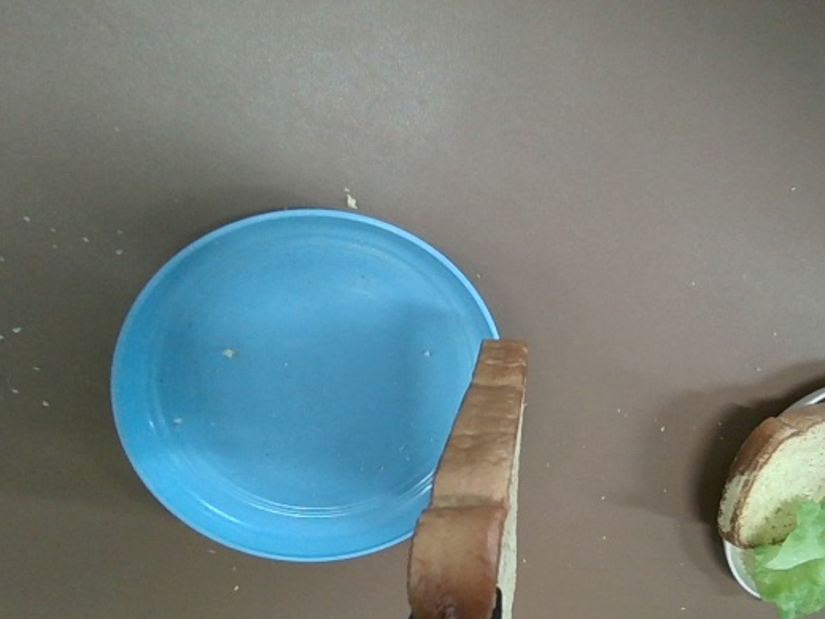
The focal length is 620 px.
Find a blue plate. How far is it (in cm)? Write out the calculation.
Position in the image: (293, 365)
Endpoints: (221, 541), (358, 215)
Apparent span = sqrt((358 - 221)**2 + (541 - 215)**2) = 354 px
Physical span ~ 19.0 cm
Depth = focal length * physical span / apparent span = 620 * 19.0 / 354 = 33.3 cm
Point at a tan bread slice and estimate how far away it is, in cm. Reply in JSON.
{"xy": [813, 449], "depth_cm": 41.4}
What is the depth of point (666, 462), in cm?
43.7
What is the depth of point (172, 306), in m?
0.292
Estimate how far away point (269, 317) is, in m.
0.316
